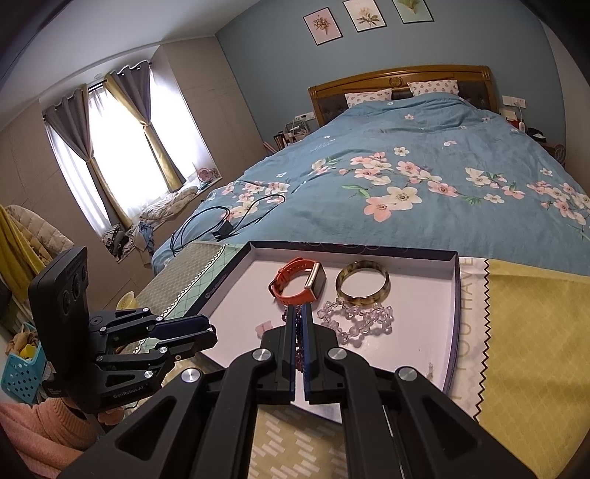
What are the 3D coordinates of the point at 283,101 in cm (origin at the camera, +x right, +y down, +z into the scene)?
(-14.6, -179.1, 219.1)

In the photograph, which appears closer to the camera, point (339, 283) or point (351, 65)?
point (339, 283)

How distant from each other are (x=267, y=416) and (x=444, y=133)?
4.175 ft

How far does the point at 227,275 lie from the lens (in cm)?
32.7

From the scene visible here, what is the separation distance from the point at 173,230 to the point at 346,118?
1878 millimetres

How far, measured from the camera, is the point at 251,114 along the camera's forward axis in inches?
99.19

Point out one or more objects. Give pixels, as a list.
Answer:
- window (121, 155)
- blue basket (22, 372)

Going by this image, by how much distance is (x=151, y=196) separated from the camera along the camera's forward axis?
2.107 metres

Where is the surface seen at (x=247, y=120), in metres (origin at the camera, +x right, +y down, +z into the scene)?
(-0.628, -1.741, 2.505)

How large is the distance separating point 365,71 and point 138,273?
2850mm

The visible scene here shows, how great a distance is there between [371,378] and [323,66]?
2532 millimetres

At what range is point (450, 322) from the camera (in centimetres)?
17.0

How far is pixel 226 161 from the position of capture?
7.804 feet

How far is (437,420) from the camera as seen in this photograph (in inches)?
1.80

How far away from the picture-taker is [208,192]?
2.284 m

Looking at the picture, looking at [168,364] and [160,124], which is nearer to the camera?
[168,364]

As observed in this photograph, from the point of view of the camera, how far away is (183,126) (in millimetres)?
2070

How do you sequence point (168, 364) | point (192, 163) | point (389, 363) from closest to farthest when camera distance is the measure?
point (168, 364), point (389, 363), point (192, 163)
